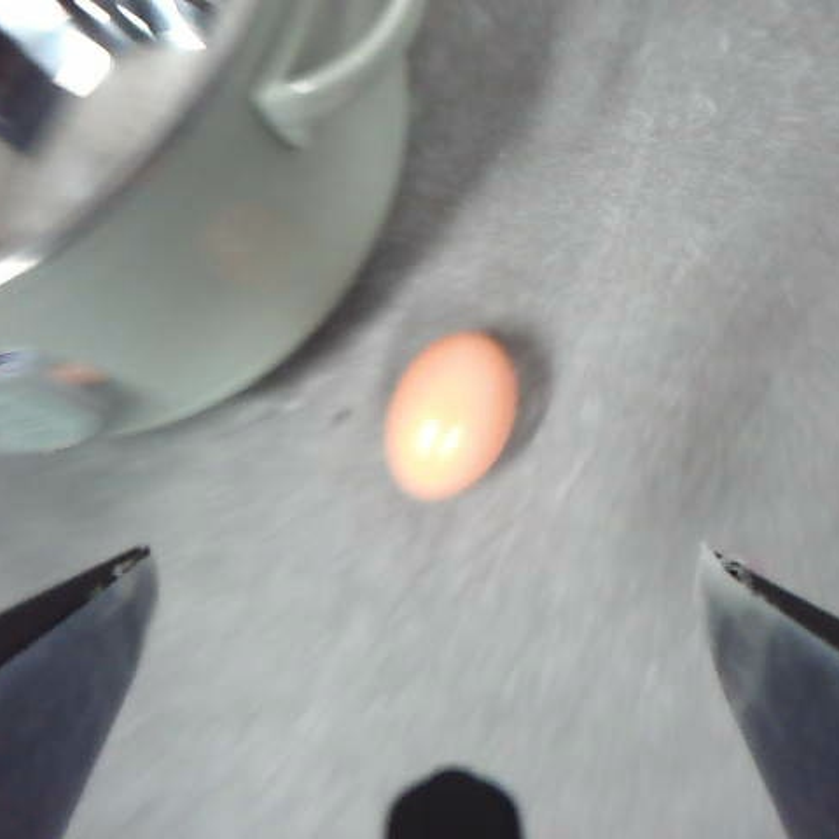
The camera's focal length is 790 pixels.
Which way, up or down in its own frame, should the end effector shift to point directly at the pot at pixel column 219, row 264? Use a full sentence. To aim directly at the pot at pixel column 219, row 264, the end effector must shift, in its own frame, up.
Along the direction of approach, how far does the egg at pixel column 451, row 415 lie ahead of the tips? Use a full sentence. In the gripper's forward direction, the gap from the tips to the egg at pixel column 451, row 415 measures 130 mm.
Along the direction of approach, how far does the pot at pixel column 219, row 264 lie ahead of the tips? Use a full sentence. In the gripper's forward direction, the gap from the tips to the pot at pixel column 219, row 264 measures 115 mm.
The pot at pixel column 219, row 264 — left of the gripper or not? Yes
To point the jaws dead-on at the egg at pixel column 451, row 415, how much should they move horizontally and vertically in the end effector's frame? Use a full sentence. The sideways and vertical offset from the gripper's axis to the egg at pixel column 451, row 415 is 3 mm to the right and 22 mm down.
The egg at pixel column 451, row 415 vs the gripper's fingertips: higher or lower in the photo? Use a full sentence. In the photo, the egg at pixel column 451, row 415 appears higher than the gripper's fingertips.
